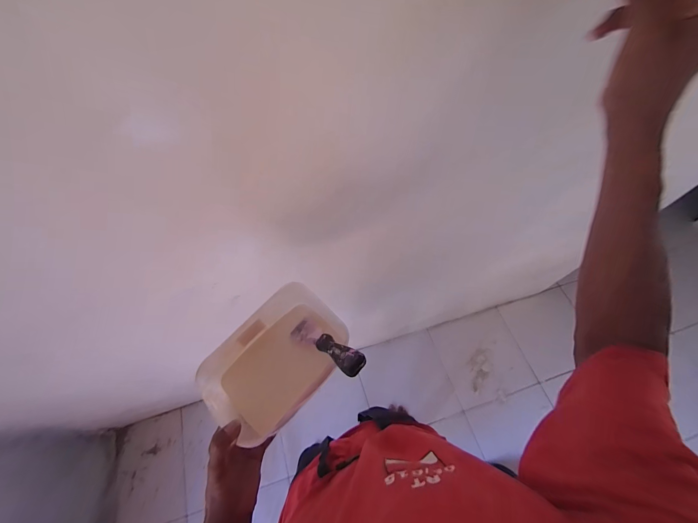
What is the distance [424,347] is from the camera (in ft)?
4.907

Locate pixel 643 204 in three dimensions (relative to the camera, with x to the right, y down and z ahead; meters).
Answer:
(0.261, -0.051, 0.273)

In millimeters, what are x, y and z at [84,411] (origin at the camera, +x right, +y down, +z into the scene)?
(-939, 532, 1092)

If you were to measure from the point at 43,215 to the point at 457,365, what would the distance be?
5.165 ft

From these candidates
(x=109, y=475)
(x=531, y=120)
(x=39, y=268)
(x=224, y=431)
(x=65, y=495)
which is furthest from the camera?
(x=109, y=475)

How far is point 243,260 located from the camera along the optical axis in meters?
1.153

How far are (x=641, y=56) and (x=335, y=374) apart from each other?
138.3 cm

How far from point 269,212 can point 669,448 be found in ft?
3.601

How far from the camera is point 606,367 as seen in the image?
0.298 metres

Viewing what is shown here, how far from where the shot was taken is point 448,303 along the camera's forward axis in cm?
136.3

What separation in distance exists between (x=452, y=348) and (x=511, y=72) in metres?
1.151

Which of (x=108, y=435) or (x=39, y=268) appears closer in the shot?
(x=39, y=268)

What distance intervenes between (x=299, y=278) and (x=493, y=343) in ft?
3.281

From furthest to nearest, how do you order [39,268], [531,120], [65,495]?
[65,495] → [531,120] → [39,268]

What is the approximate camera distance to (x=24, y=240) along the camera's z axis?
0.715 metres

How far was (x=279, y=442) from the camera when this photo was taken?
1.277 metres

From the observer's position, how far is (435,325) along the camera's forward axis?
1.537m

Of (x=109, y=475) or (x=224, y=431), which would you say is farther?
(x=109, y=475)

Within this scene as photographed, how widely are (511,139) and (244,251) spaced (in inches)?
38.18

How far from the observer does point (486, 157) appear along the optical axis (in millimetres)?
1014

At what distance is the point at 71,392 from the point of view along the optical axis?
3.365 ft

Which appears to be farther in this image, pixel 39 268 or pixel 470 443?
pixel 470 443

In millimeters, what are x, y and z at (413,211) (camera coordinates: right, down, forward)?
(247, -191, 1171)
